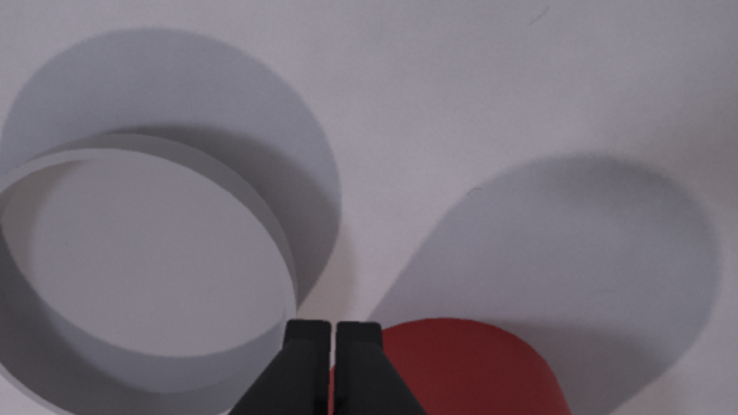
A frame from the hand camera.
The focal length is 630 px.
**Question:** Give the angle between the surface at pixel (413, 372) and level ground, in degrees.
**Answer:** 90 deg.

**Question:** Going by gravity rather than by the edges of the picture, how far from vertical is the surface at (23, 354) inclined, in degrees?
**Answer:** 5 deg.

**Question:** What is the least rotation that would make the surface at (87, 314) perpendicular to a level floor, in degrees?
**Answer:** 90 deg.

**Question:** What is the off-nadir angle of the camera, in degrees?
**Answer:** 26 deg.

